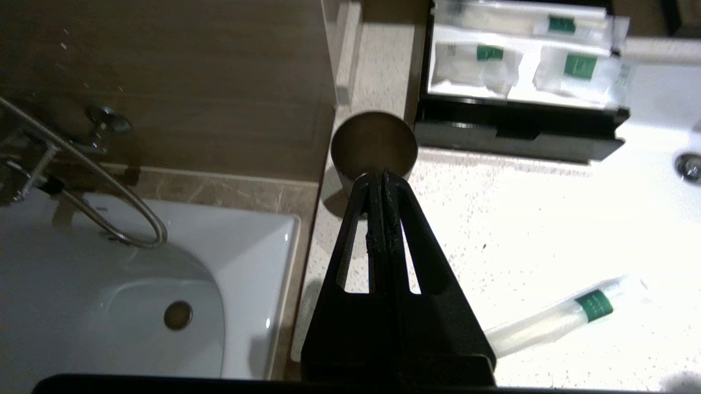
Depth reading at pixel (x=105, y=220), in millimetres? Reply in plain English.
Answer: Pixel (x=105, y=220) is at a depth of 701 mm.
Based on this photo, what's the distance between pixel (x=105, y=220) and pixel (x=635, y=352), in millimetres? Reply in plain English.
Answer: Measured point to point, pixel (x=105, y=220) and pixel (x=635, y=352) are 854 mm apart.
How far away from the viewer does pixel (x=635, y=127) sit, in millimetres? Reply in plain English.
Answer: In this image, the depth of pixel (x=635, y=127) is roughly 554 mm.
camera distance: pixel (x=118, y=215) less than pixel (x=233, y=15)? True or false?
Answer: False.
